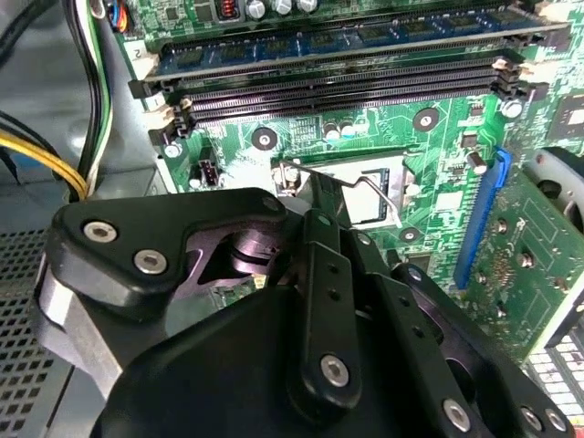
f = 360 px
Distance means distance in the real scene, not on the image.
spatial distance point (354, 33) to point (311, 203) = 6 centimetres.
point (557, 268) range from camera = 14 centimetres.
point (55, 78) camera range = 15 centimetres.
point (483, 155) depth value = 18 centimetres.
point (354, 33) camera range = 12 centimetres.
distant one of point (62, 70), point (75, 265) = Point (62, 70).
